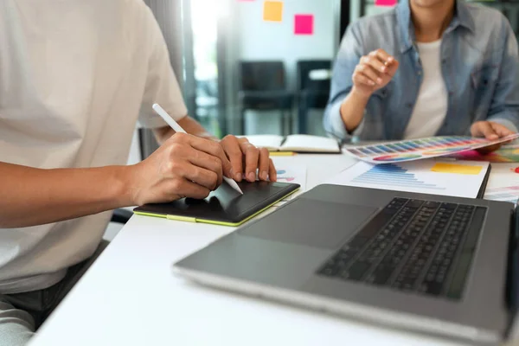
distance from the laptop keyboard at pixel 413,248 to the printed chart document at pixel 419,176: 12.5 in.
